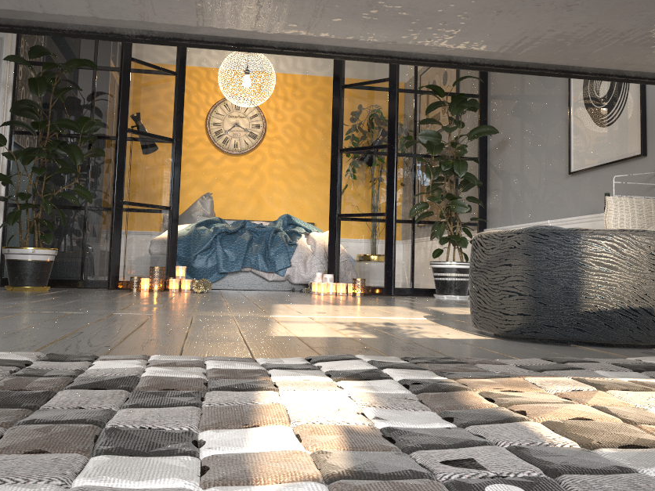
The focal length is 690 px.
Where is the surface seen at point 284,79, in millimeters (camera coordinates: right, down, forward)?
(-541, -2066, 8517)

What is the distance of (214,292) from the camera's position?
5.41 m

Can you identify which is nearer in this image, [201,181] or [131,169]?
[131,169]

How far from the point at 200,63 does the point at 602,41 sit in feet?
26.5

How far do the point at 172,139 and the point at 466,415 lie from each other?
5024 mm

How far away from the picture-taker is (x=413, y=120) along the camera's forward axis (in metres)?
6.02

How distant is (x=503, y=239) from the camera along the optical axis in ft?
6.96

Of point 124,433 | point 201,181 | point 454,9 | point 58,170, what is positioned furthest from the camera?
point 201,181

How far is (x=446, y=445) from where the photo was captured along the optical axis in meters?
0.73

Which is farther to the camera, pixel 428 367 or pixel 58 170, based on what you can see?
pixel 58 170

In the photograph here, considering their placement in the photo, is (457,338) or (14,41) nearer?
(457,338)

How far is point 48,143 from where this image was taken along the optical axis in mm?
5138

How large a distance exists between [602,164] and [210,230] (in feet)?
11.3

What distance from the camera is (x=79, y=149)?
509 cm

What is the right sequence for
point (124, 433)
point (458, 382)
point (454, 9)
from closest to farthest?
1. point (454, 9)
2. point (124, 433)
3. point (458, 382)

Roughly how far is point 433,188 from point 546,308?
361 cm

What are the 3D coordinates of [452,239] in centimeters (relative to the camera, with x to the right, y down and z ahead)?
(98, -5, 545)

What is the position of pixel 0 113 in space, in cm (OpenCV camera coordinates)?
(-252, -101, 530)

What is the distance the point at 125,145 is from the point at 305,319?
3.02 m

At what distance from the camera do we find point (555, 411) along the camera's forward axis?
35.1 inches

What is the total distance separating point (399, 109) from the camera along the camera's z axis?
600 centimetres

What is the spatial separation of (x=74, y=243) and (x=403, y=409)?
5.04 meters

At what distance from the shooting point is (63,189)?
5.51 meters
